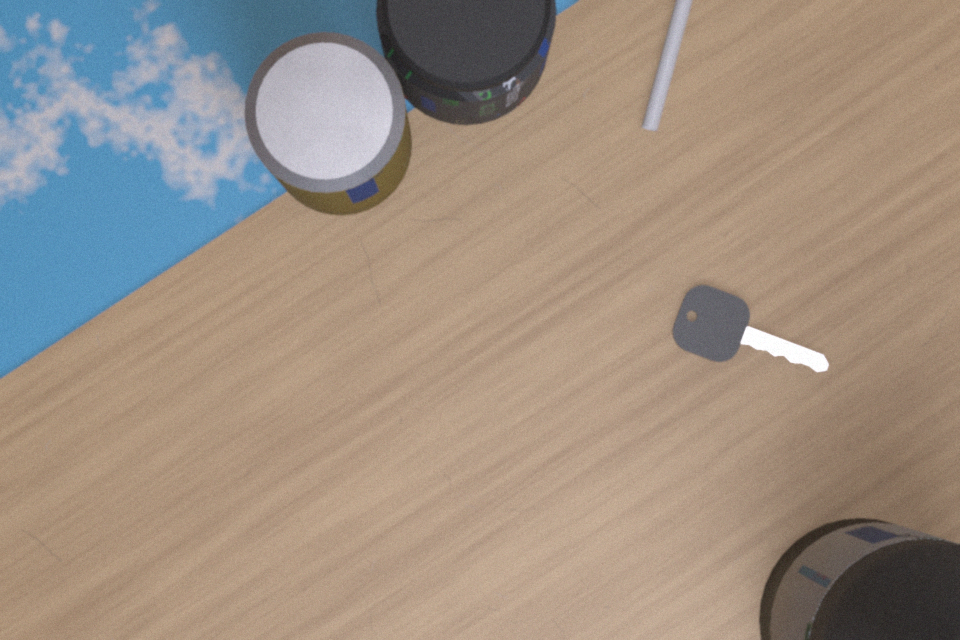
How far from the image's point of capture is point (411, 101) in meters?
1.055

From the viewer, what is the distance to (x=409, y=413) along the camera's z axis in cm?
107.3

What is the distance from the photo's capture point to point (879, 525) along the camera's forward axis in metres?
1.013

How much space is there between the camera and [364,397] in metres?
1.073

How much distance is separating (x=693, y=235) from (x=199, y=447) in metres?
0.201

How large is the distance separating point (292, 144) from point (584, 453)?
0.198m

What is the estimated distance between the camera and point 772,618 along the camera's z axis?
1027mm

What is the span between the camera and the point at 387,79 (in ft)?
3.092

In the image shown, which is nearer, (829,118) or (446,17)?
(446,17)

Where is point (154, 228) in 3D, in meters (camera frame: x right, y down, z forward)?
(-0.122, -0.034, 1.076)

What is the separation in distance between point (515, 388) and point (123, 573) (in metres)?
0.162

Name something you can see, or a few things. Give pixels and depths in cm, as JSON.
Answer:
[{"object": "key", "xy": [729, 329], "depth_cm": 107.1}]

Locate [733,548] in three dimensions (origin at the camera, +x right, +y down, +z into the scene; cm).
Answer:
(9.5, 8.5, 107.3)

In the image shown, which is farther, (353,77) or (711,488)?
(711,488)

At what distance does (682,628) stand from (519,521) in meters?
0.073

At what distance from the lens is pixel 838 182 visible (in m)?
1.076

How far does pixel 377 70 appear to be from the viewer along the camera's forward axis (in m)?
0.942
